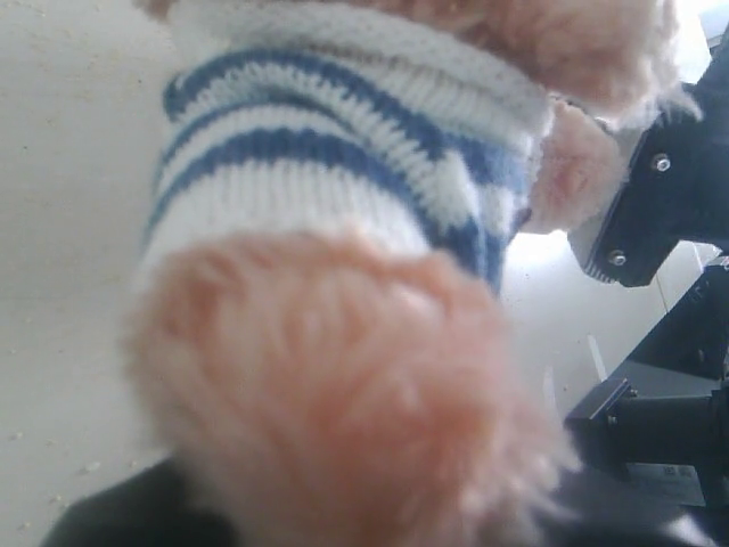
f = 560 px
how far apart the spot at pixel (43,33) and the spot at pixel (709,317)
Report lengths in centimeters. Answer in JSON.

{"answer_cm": 121.6}

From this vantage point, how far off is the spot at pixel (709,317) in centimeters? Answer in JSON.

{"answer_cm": 112.0}

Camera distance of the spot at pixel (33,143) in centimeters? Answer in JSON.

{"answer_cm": 25.5}

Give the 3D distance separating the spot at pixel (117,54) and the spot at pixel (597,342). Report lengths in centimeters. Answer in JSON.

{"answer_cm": 56.5}

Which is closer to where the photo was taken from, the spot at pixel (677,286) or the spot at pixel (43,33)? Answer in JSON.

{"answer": "spot at pixel (43,33)"}

